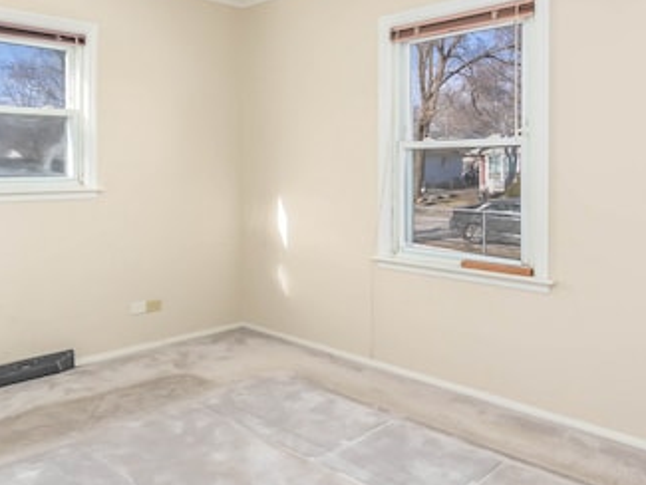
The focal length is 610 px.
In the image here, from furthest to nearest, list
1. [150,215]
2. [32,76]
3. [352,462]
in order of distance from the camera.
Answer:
[150,215] > [32,76] > [352,462]

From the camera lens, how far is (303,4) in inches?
160

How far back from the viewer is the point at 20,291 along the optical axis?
3.41 m

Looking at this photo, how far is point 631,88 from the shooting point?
2.85 m

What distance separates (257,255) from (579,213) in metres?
2.31

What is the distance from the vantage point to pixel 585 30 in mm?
2941

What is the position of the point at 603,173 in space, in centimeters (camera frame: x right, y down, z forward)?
(125, -33, 297)

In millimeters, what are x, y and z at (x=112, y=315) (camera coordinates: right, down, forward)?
(-1384, 473, 3887)

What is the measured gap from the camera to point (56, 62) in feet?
11.5

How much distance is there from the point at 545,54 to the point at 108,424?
9.04 feet

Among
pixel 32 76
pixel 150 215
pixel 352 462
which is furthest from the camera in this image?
pixel 150 215

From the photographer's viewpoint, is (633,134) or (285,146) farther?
(285,146)

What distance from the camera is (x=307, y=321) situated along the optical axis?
4319mm

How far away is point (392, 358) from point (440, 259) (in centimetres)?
68

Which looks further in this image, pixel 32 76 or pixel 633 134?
pixel 32 76

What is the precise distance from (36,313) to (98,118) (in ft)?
4.12

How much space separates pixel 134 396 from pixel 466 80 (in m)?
2.52

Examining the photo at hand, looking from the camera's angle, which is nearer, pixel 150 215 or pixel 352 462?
pixel 352 462

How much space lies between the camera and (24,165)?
342 centimetres

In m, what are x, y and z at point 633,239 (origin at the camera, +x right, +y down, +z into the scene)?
(1.34, -0.03, 2.93)

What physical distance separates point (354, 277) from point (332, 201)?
0.51m

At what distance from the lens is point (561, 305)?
125 inches

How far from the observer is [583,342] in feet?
10.2
